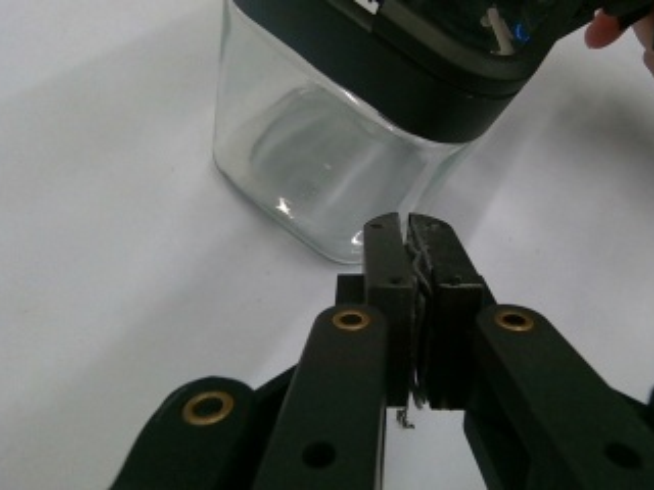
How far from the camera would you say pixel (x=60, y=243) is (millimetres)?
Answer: Close to 132 millimetres.
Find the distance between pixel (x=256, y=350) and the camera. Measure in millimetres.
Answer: The depth is 131 millimetres.
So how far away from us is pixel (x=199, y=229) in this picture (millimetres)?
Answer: 145 millimetres.
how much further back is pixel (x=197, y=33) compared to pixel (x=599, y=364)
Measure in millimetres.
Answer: Pixel (x=197, y=33) sits 30 millimetres further back.
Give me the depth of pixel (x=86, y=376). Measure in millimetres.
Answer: The depth is 117 millimetres.
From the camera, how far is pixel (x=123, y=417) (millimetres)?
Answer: 114 millimetres.
